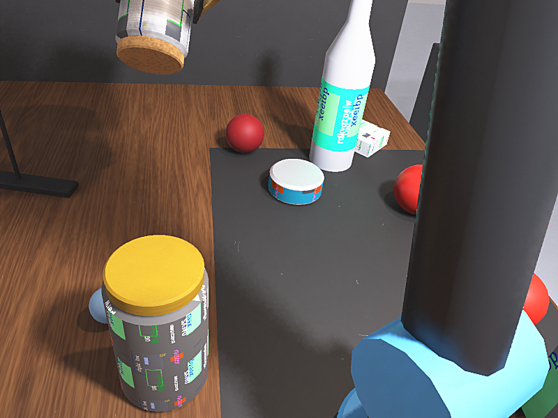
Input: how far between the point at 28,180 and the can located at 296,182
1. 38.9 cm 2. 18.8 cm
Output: 1
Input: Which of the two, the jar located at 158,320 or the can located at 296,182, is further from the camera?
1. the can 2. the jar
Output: 1
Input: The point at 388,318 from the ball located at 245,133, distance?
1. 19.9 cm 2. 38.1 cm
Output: 2
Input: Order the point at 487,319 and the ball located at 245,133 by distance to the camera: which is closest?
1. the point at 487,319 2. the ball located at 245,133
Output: 1
